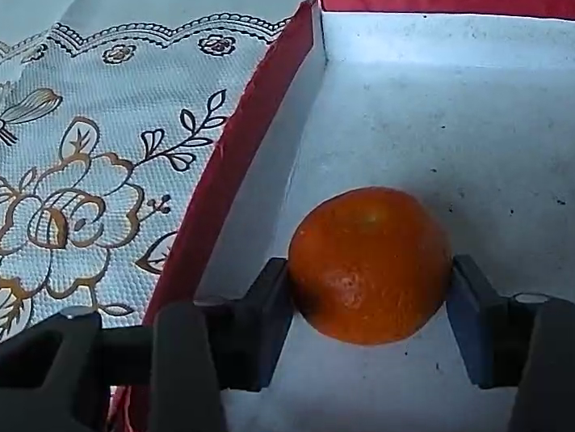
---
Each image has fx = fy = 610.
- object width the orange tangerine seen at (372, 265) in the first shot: 3.9 cm
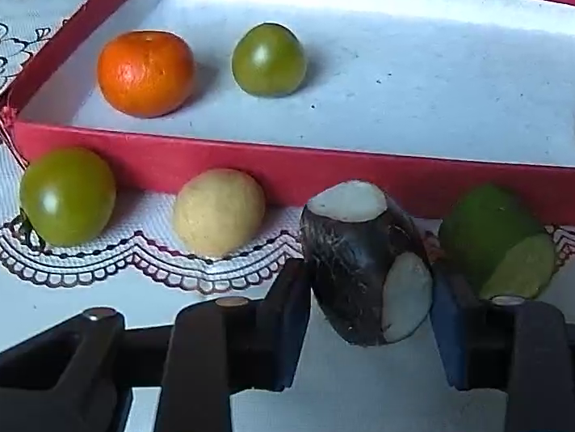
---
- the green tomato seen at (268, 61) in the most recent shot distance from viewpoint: 26.2 cm
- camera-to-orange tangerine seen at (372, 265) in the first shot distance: 13.5 cm
